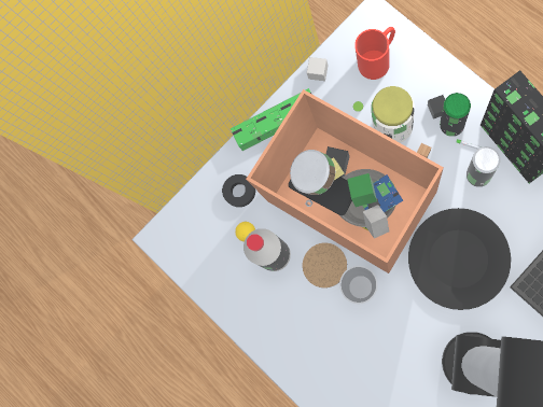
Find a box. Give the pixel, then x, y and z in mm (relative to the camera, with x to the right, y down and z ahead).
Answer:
(526, 127), at (457, -136, 1188)

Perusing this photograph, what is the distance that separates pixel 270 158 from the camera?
131.0cm

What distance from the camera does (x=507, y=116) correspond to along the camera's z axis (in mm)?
1237

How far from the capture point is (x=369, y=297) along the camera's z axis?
1.346 meters

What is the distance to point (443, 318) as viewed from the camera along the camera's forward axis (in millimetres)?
1365

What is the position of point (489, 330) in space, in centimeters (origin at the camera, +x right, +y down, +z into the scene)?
(43.7, 25.5, 134.4)

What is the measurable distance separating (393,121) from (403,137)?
0.102 m

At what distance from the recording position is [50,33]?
132.7 centimetres

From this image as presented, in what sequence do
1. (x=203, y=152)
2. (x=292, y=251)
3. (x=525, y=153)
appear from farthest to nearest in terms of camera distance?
(x=203, y=152)
(x=292, y=251)
(x=525, y=153)

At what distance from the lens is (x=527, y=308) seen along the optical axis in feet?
4.390

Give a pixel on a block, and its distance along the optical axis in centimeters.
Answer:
(376, 221), 122.9 centimeters

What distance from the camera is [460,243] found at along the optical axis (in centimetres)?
138.2

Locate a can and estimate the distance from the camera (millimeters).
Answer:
[312, 172], 1300 millimeters

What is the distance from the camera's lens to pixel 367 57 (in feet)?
4.899

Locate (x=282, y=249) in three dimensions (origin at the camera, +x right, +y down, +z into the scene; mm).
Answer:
(23, 90, 1349)

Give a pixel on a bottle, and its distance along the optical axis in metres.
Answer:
(266, 250), 1.282 metres

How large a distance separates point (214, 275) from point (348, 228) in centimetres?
29.8

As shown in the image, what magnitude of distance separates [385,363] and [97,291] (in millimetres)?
1301

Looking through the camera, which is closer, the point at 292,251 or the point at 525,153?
the point at 525,153

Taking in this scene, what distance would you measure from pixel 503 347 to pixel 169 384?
1.690 m
